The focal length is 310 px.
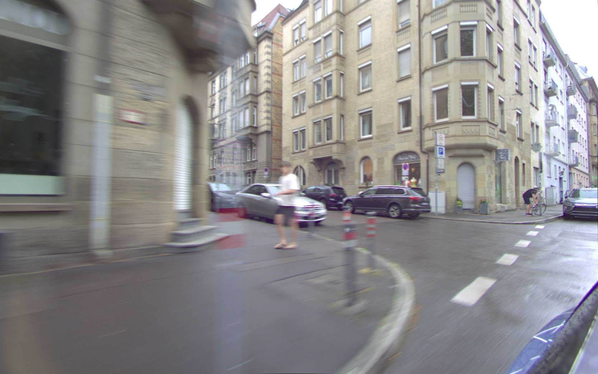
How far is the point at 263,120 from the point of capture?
3308 centimetres

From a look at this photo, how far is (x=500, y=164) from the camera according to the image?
773 inches

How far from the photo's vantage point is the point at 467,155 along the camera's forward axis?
1707 cm

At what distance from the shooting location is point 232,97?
219 centimetres

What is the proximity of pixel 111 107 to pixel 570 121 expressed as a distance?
4497 centimetres

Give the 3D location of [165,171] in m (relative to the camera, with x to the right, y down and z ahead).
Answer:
(-2.38, -0.21, 5.70)

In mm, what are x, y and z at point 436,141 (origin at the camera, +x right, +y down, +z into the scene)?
(7072, -1997, 15422)

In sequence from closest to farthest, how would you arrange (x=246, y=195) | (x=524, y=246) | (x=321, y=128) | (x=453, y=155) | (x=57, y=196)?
(x=57, y=196) → (x=524, y=246) → (x=246, y=195) → (x=453, y=155) → (x=321, y=128)

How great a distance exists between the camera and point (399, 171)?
20604 mm

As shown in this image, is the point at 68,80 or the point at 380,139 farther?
the point at 380,139

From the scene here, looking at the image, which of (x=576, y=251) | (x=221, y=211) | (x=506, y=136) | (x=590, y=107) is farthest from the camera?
(x=590, y=107)

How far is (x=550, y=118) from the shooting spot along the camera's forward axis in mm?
27749

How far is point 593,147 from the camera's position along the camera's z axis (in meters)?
49.3

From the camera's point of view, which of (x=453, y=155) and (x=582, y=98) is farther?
(x=582, y=98)

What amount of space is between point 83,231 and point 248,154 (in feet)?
104

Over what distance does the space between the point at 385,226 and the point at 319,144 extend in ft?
47.8

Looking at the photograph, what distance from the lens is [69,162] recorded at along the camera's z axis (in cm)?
480

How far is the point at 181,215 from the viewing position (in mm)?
6350

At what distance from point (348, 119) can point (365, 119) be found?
50.5 inches

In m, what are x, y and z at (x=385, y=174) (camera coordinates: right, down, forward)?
(6.02, -0.56, 20.49)

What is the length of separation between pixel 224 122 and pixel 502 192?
3256cm

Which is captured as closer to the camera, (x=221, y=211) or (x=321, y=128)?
(x=221, y=211)

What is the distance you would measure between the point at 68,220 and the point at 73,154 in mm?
977
